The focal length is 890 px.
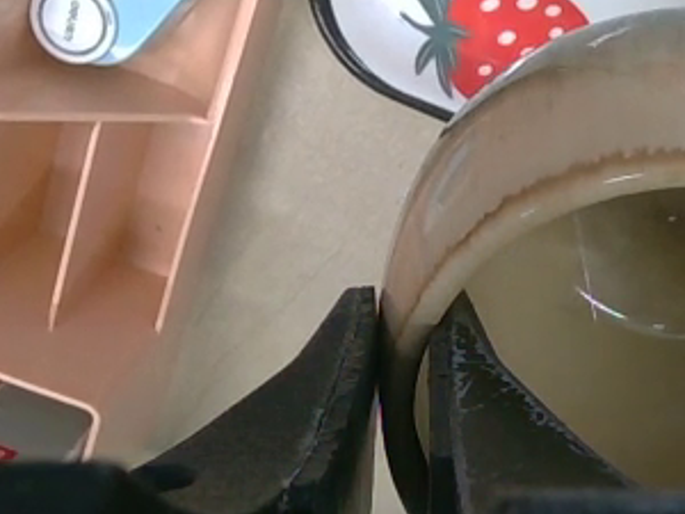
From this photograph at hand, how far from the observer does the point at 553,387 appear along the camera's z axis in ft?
0.564

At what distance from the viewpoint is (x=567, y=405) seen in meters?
0.171

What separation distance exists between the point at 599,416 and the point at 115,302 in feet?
0.666

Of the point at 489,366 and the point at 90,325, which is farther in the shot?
the point at 90,325

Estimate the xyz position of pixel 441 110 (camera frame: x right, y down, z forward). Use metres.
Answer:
(0.033, -0.049, 0.293)

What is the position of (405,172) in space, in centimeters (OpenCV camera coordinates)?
(2.3, -3.1, 32.4)

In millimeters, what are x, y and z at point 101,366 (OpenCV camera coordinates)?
(-75, 34, 299)

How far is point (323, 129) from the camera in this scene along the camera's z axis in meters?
0.323

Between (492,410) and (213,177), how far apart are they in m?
0.230

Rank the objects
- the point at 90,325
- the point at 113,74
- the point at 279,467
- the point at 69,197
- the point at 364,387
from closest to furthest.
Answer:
the point at 279,467 < the point at 364,387 < the point at 113,74 < the point at 90,325 < the point at 69,197

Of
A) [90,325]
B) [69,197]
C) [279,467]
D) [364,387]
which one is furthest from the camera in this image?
[69,197]

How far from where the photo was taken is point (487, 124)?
0.123 meters

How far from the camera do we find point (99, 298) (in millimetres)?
326

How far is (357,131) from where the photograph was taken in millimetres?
321

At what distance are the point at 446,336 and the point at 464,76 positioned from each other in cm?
19.5

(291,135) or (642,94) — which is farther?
(291,135)

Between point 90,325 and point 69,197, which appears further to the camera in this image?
point 69,197

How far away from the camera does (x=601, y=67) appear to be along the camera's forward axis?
0.374ft

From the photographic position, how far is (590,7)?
0.923 feet

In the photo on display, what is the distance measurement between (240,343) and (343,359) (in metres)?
0.266

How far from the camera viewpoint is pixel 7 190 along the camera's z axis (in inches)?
12.06

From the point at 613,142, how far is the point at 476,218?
0.020 m

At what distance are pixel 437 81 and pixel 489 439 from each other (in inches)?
8.79
